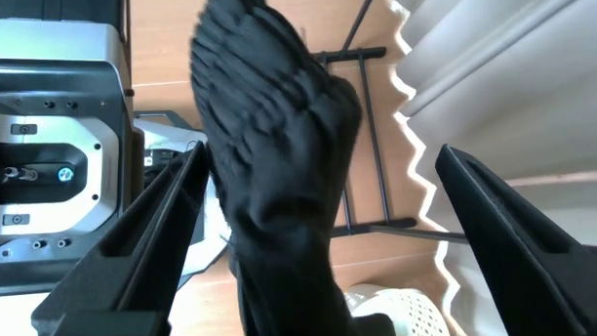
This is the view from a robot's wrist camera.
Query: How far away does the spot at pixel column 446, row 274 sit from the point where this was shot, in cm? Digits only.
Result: 126.7
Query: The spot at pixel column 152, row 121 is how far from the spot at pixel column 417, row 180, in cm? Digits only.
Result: 104.5
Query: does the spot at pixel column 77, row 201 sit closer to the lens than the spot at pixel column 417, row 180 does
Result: yes
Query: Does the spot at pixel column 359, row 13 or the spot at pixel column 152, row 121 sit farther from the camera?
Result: spot at pixel column 359, row 13
